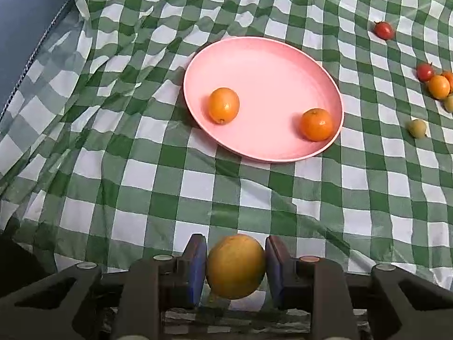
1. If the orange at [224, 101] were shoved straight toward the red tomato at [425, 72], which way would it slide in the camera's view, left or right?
right
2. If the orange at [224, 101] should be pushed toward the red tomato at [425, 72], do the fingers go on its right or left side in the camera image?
left
